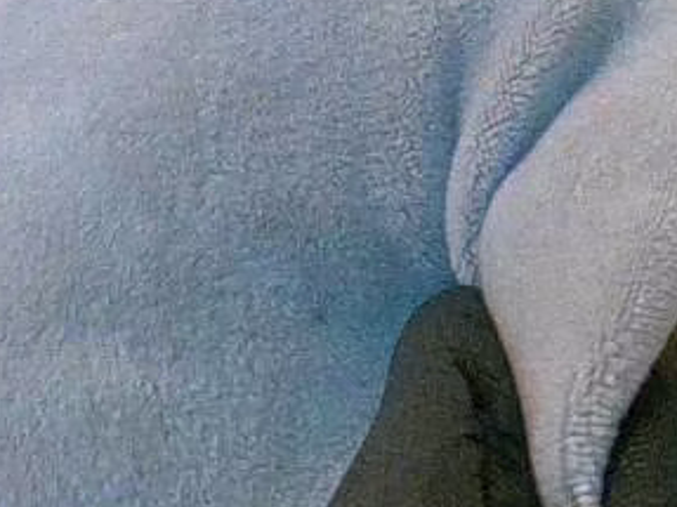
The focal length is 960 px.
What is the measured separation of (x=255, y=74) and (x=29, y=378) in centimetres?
4.0

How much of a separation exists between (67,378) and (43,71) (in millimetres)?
43

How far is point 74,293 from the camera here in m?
0.106

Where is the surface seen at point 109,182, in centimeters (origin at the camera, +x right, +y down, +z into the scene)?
(-2.5, -0.8, 11.0)

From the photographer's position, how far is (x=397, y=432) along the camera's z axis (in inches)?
2.79

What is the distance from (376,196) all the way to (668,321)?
0.040 m

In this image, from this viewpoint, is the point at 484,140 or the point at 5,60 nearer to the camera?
the point at 484,140

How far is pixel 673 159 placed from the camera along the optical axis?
75mm

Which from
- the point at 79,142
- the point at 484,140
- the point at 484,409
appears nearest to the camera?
the point at 484,409

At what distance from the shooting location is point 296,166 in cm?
10.5

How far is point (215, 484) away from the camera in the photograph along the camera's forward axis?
0.093m

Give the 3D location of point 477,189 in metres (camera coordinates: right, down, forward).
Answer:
(0.014, -0.006, 0.091)

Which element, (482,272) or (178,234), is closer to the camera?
(482,272)

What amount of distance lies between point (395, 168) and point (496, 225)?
1.9cm

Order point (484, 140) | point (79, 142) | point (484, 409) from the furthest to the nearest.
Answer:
point (79, 142)
point (484, 140)
point (484, 409)

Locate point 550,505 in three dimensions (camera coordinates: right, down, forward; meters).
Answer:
(0.015, 0.018, 0.066)

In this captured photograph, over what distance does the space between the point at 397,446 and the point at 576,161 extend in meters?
0.030

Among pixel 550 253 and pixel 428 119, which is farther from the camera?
pixel 428 119

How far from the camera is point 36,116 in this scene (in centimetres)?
12.1

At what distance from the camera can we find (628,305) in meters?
0.069

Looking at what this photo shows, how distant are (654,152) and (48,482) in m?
0.065

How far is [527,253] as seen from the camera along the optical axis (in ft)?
0.262

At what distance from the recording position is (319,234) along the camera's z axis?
103 mm
